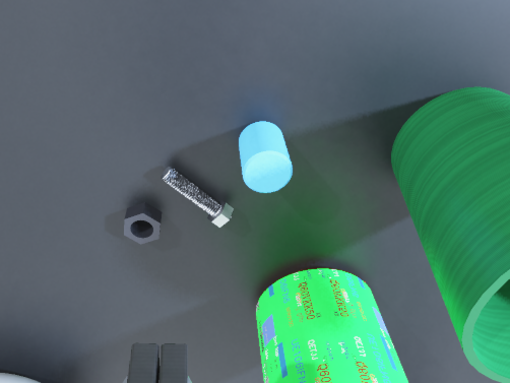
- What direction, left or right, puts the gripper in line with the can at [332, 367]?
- right
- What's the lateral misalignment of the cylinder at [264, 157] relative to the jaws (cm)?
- right: 4 cm
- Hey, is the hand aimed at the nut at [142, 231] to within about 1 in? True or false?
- false
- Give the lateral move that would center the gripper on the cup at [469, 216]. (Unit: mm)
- right: 100 mm
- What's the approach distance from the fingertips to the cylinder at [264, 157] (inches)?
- 3 in
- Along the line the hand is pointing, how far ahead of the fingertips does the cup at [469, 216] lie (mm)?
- 29 mm
